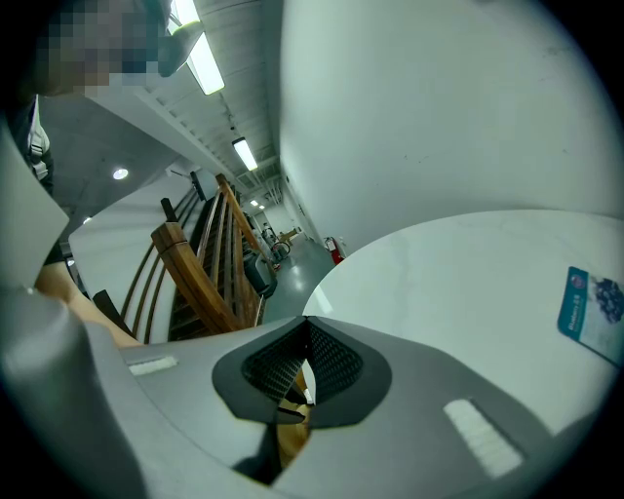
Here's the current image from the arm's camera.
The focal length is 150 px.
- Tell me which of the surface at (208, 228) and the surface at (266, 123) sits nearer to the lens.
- The surface at (208, 228).
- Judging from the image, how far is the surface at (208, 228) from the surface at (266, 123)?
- Approx. 192 cm.
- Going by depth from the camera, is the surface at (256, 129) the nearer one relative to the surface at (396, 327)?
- No.
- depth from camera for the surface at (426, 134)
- Approx. 32 cm.
